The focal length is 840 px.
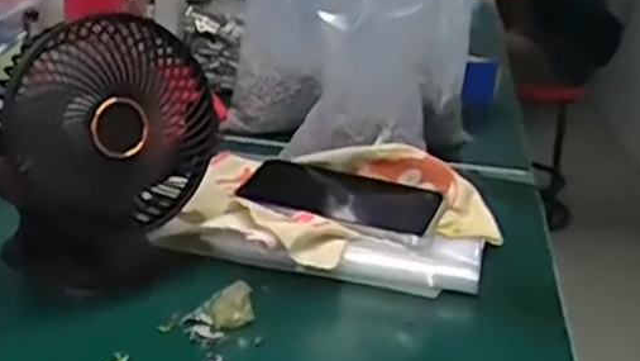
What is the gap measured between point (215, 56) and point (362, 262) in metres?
0.509

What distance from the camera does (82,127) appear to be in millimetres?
544

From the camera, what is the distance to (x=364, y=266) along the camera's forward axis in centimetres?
62.1

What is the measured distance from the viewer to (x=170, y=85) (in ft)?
1.946

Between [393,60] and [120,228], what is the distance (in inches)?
15.02

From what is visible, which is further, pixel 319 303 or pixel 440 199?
pixel 440 199

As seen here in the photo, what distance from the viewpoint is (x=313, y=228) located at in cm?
62.1

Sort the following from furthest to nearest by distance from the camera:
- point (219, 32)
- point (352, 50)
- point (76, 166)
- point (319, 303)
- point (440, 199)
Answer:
point (219, 32)
point (352, 50)
point (440, 199)
point (319, 303)
point (76, 166)

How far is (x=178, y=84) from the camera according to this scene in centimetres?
59.1

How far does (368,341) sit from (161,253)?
0.549 ft

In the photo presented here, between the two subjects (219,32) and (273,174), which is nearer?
(273,174)

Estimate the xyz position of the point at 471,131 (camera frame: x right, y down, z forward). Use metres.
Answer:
(0.172, -0.056, 0.969)

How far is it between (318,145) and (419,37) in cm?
16.9

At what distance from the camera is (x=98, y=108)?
0.545 m

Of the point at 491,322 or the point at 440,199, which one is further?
the point at 440,199

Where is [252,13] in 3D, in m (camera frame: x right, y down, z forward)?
(-0.075, -0.186, 0.938)

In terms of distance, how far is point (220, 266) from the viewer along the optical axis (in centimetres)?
63.0

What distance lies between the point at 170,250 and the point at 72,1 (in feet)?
0.743

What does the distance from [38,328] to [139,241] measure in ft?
0.307

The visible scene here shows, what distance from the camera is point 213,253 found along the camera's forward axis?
2.081ft

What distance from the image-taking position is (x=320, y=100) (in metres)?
0.753

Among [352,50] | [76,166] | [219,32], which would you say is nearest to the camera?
[76,166]

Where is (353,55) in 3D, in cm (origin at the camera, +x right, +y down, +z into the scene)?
(3.5, -13.1, 88.4)
